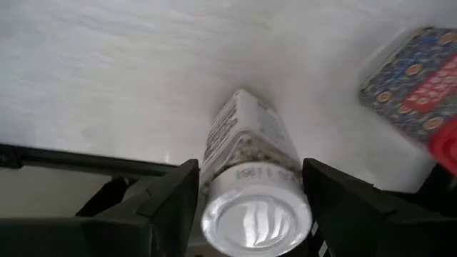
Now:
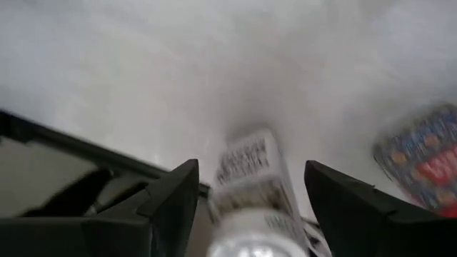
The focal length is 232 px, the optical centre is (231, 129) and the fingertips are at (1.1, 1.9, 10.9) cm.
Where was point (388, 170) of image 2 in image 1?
[376, 112]
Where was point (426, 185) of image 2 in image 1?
[413, 116]
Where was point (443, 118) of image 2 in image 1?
[422, 44]
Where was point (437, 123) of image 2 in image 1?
[416, 51]
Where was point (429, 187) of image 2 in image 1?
[416, 118]
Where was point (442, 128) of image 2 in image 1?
[422, 54]
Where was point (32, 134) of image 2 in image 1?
[21, 159]
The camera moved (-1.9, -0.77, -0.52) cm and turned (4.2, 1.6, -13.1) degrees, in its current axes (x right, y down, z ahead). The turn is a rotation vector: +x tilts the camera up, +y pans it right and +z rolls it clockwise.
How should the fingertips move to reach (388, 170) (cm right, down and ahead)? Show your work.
Same point in image 1: (376, 112)
Lens distortion: small
With the camera's turn undone = (376, 112) rotated by (-4.2, -1.6, 13.1) degrees = (366, 161)
Parallax in x = 366 − 388 = -22 px
Pixels from centre = 366 − 231 = 135 px
Depth = (focal length × move right − pixels from centre × move ahead) / parallax = (232 × (-1.9) − 135 × (-0.52)) / (-22) = (-440.8 − (-70.2)) / (-22) = -370.6 / (-22) = 16.8 cm
Right of the camera ≈ 11.5 cm
Down from the camera ≈ 3.0 cm
From the fingertips = (right, down, depth) − fingertips = (11.5, 3.0, 16.8) − (1.1, 1.9, 10.9) = (10.4, 1.1, 5.9) cm
Between the fingers? no
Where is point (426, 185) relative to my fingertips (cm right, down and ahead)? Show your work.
Same point in image 1: (413, 116)
Lens distortion: small
With the camera's turn undone = (413, 116) rotated by (-4.2, -1.6, 13.1) degrees = (400, 173)
Parallax in x = 400 − 426 = -26 px
Pixels from centre = 400 − 231 = 169 px
Depth = (focal length × move right − pixels from centre × move ahead) / parallax = (232 × (-1.9) − 169 × (-0.52)) / (-26) = (-440.8 − (-87.88)) / (-26) = -352.92 / (-26) = 13.6 cm
Right of the camera ≈ 11.6 cm
Down from the camera ≈ 3.3 cm
From the fingertips = (right, down, depth) − fingertips = (11.6, 3.3, 13.6) − (1.1, 1.9, 10.9) = (10.5, 1.4, 2.7) cm
Between the fingers? no
